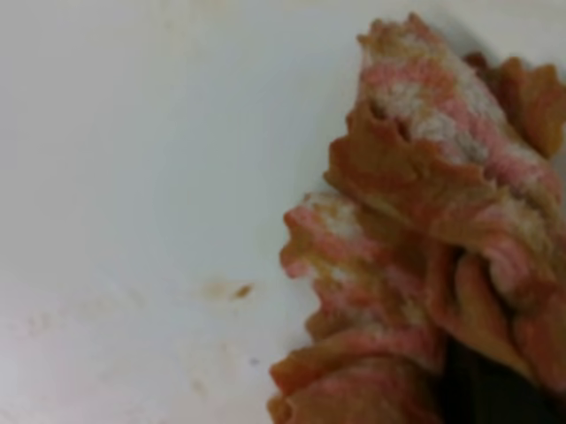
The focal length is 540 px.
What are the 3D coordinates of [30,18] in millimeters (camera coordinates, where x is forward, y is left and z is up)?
(174, 78, 67)

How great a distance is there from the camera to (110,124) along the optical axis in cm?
16.3

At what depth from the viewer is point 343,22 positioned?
0.159 metres

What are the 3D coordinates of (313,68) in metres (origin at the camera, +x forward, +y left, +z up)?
(0.158, -0.012, 0.047)

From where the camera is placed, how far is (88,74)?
0.168 m

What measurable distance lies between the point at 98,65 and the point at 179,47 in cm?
2.6

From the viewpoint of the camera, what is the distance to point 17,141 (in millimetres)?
167

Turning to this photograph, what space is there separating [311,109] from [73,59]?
0.077 metres

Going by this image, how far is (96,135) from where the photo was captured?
16.4 cm

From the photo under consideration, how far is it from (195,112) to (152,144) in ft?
0.052

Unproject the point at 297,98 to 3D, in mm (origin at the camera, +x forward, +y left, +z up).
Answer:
(157, -7, 38)

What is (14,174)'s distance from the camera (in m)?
0.165

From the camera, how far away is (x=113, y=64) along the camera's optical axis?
0.167m

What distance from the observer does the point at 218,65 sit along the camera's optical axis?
0.532 feet

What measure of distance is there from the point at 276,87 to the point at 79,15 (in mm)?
69

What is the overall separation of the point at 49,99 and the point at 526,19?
142 millimetres

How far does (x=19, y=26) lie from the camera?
17.4 cm

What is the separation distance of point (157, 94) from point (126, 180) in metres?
0.028
